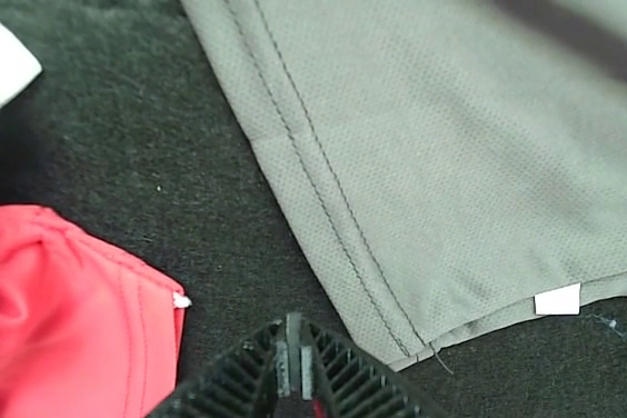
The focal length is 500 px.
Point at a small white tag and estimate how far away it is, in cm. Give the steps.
Position in the image: (557, 300)
Edges: (534, 299), (579, 299)
Apparent size = 579 - 534 = 45 px
Real size ≈ 1.6 cm
Depth = focal length * real size / apparent size = 500 * 1.6 / 45 = 17.8 cm
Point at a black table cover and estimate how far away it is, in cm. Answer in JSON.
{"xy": [133, 168], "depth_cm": 14.4}
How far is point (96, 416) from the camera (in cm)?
18.5
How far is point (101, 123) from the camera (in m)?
0.14
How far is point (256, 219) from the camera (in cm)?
15.5
